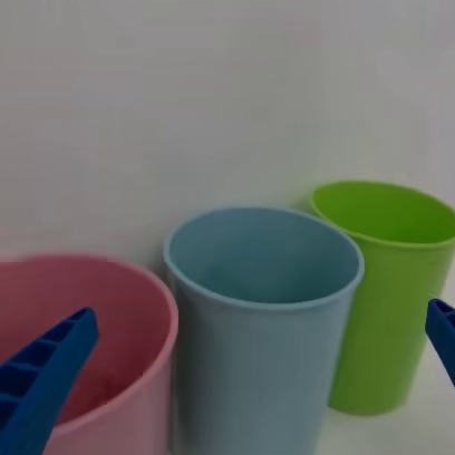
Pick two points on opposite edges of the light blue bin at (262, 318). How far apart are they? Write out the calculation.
Physical span ≈ 13.1 cm
Edges: (176, 359), (337, 351)
Apparent span = √((337 - 176)² + (359 - 351)²) = 161 px
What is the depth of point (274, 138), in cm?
46.5
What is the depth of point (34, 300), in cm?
32.9
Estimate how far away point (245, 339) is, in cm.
31.2
